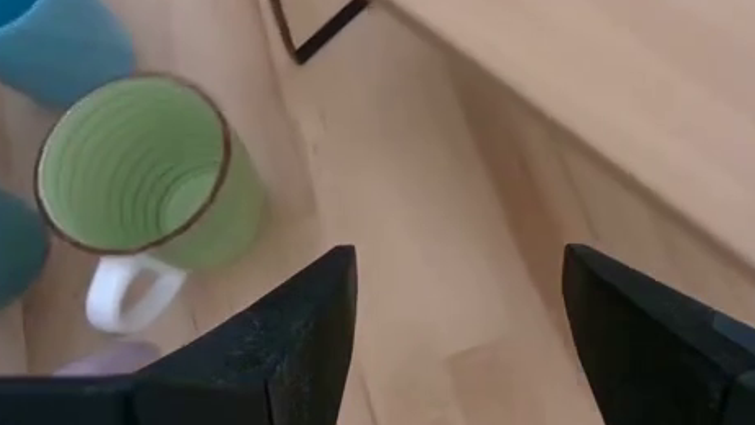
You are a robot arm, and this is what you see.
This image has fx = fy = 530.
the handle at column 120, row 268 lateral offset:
0.143 meters to the left
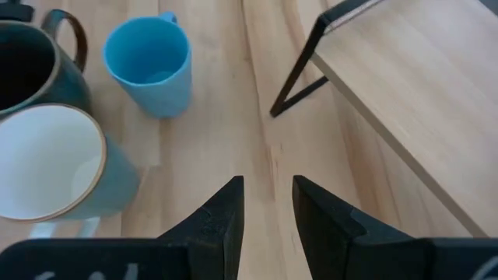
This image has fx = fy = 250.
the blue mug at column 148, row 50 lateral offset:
0.133 meters to the left
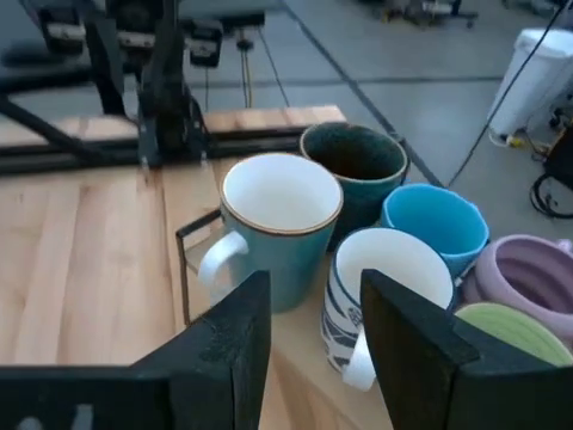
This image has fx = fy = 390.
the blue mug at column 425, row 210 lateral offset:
0.122 meters to the right
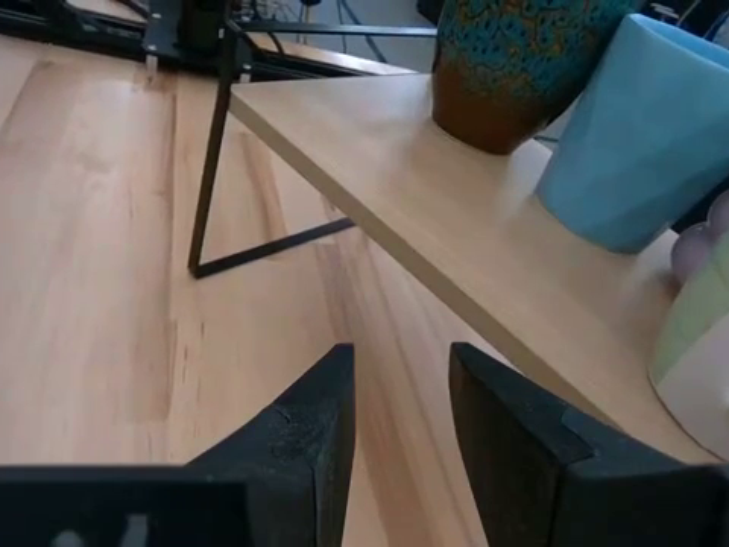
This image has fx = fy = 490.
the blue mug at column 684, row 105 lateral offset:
0.135 meters to the right
